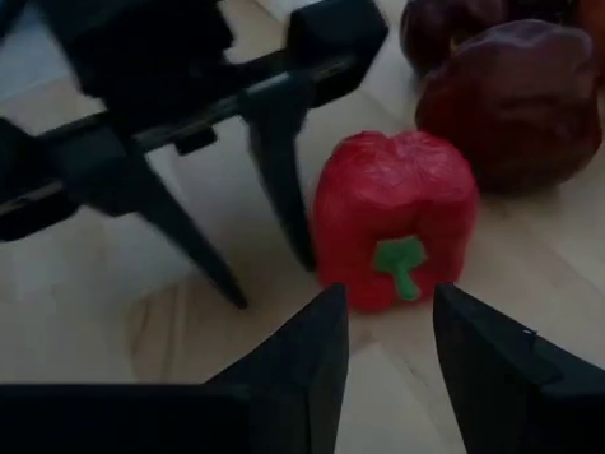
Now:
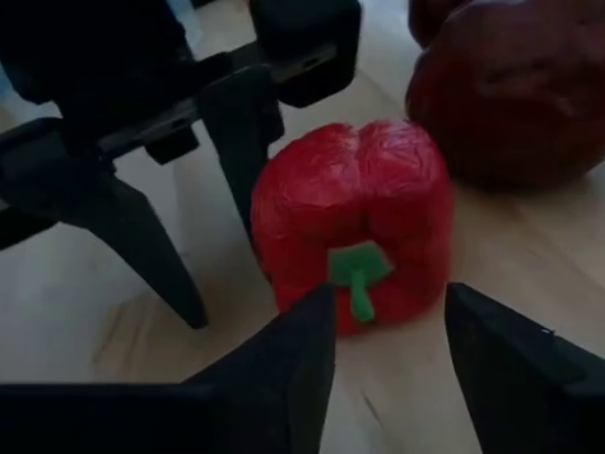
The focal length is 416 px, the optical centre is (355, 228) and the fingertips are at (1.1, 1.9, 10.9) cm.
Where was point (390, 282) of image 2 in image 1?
[422, 269]
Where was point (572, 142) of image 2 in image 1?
[562, 159]
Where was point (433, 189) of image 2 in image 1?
[472, 192]
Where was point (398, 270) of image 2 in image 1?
[429, 260]
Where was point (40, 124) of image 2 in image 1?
[94, 120]
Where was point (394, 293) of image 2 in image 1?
[424, 278]
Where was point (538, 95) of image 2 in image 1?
[545, 122]
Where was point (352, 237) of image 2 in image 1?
[400, 232]
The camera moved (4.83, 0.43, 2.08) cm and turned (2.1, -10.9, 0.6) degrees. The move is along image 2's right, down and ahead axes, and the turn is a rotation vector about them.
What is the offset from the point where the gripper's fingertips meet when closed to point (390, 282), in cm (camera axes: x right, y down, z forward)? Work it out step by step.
In image 1: (422, 269)
Lens distortion: small
Without the rotation = (422, 269) rotated by (-2.1, 10.9, -0.6) degrees = (508, 286)
Shift in x = 508 - 390 = 118 px
Pixels from centre = 508 - 355 = 153 px
Depth = (focal length * move right - pixels from centre * move ahead) / shift = (416 * 4.83 - 153 * 2.08) / 118 = (2009.28 - 318.24) / 118 = 1691.04 / 118 = 14.3 cm
Right of the camera = (x - centre x) * depth / focal length = (390 - 355) * 14.3 / 416 = 1.2 cm
Down from the camera = (y - centre y) * depth / focal length = (282 - 228) * 14.3 / 416 = 1.9 cm
Offset = (right, down, depth) - fingertips = (1.2, 1.9, 14.3) - (1.1, 1.9, 10.9) = (0.1, 0.0, 3.4) cm
Would the fingertips close on that exact spot? no
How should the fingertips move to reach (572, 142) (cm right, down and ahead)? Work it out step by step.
In image 1: (562, 159)
Lens distortion: small
Without the rotation = (562, 159) rotated by (-2.1, 10.9, -0.6) degrees = (670, 164)
Shift in x = 670 - 572 = 98 px
Pixels from centre = 670 - 355 = 315 px
Depth = (focal length * move right - pixels from centre * move ahead) / shift = (416 * 4.83 - 315 * 2.08) / 98 = (2009.28 - 655.2) / 98 = 1354.08 / 98 = 13.8 cm
Right of the camera = (x - centre x) * depth / focal length = (572 - 355) * 13.8 / 416 = 7.2 cm
Down from the camera = (y - centre y) * depth / focal length = (142 - 228) * 13.8 / 416 = -2.9 cm
Offset = (right, down, depth) - fingertips = (7.2, -2.9, 13.8) - (1.1, 1.9, 10.9) = (6.1, -4.8, 2.9) cm
Would the fingertips close on that exact spot? no
